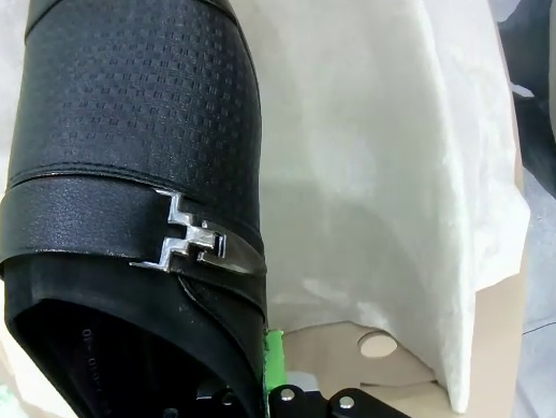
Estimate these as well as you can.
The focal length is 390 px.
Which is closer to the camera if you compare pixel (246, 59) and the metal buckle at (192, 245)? The metal buckle at (192, 245) is in front.
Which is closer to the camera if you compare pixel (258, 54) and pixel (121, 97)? Pixel (121, 97) is in front.
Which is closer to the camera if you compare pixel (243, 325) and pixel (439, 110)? Pixel (243, 325) is in front.
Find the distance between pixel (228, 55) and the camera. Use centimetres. 12.0 centimetres, roughly.
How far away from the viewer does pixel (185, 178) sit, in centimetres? The depth is 10.0 centimetres.
